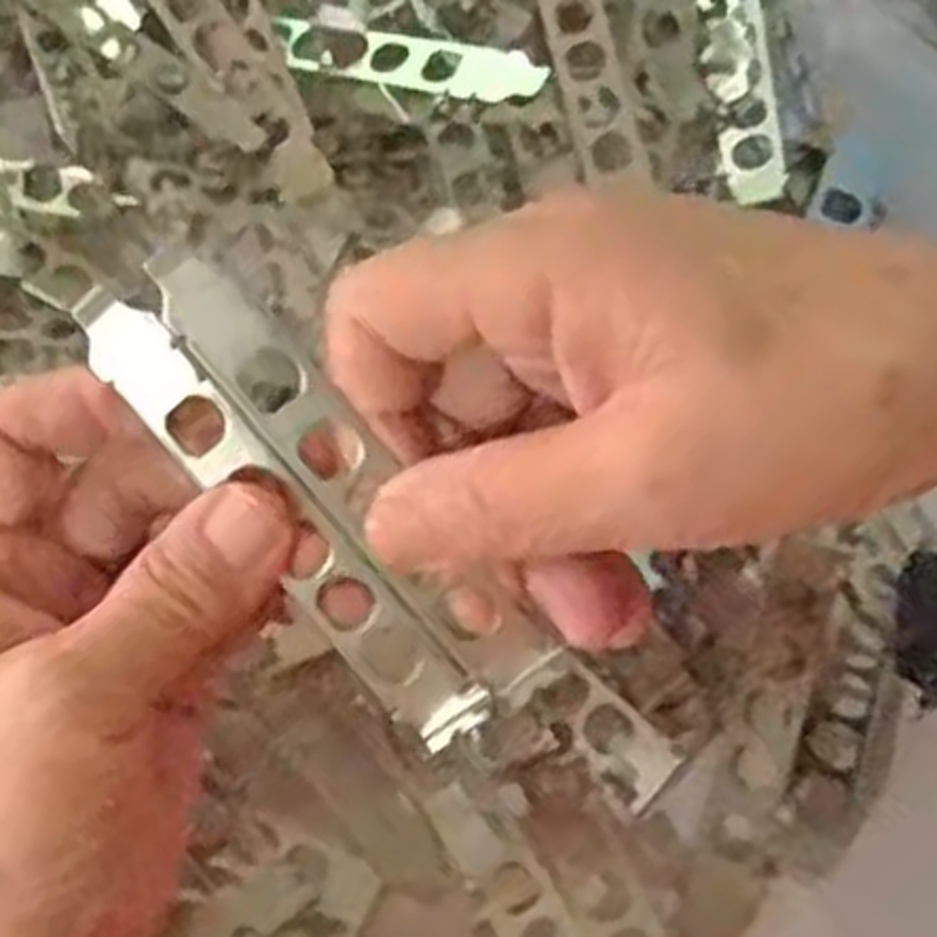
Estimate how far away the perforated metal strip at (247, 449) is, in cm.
31.3
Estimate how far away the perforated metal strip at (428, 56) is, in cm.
43.1
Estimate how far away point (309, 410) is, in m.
0.307
